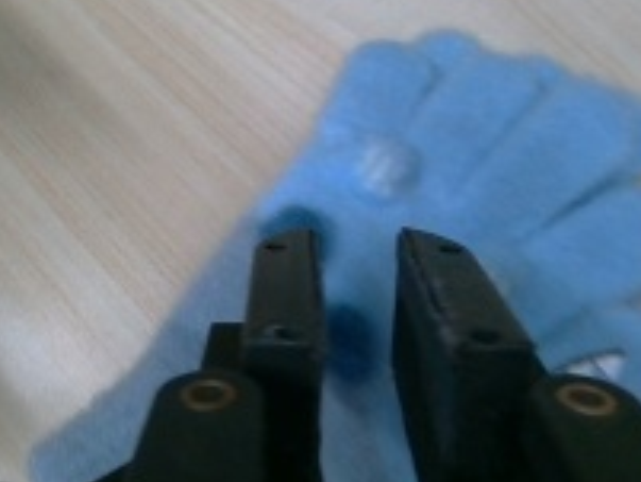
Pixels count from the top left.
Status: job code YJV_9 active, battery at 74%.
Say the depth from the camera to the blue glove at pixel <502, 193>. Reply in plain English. Roughly 13 cm from the viewpoint.
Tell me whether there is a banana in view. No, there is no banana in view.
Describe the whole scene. A light blue fabric item that looks like a glove, with a few round spots on it, lies on a pale wood-grain surface. The two black jaws of a gripper reach in from the bottom of the view. The image is somewhat blurry.
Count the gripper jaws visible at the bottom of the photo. Two jaws
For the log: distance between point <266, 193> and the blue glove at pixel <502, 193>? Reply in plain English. approx 6 cm
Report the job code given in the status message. The job code is YJV_9.
